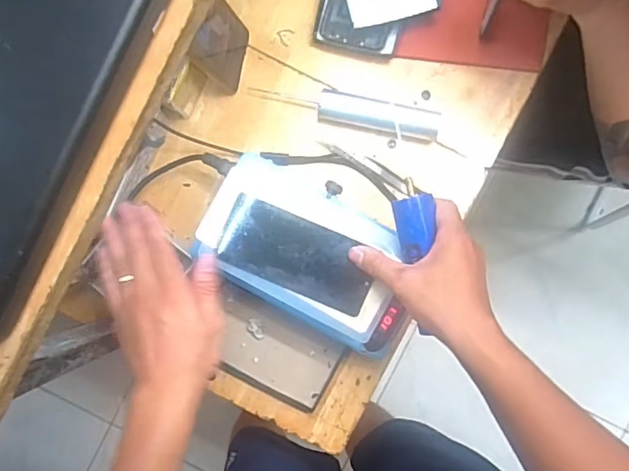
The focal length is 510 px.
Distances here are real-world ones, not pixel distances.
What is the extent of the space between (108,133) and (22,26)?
52mm

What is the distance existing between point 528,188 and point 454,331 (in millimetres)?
944

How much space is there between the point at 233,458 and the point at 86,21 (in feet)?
2.387

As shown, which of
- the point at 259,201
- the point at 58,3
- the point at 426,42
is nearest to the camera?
the point at 58,3

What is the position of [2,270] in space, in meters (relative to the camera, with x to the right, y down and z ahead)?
(-0.130, 0.015, 0.211)

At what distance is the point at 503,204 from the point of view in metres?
1.261

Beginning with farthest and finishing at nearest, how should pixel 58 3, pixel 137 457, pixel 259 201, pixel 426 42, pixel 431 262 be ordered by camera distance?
pixel 426 42 > pixel 259 201 > pixel 431 262 > pixel 137 457 > pixel 58 3

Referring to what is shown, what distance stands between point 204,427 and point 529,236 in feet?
3.128

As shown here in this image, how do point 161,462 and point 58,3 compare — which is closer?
point 58,3

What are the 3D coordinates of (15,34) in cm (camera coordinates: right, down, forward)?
(-12.4, -8.3, 21.4)

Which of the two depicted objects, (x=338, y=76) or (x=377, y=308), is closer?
(x=377, y=308)

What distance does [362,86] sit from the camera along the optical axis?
625mm

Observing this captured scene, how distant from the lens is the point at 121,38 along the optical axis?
215mm

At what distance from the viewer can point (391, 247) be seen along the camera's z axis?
494 mm

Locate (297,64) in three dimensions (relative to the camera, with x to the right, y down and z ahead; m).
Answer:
(-0.021, -0.203, 0.623)

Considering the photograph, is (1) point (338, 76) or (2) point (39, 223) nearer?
(2) point (39, 223)

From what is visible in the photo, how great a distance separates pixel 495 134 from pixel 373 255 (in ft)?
0.853

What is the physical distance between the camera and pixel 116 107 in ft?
0.753

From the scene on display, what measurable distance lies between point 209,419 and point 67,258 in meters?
1.192

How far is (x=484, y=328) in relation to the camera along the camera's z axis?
40.8cm

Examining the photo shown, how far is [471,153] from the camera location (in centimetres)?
62.4

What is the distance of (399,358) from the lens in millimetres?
1316

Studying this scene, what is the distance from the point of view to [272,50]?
62.1 cm
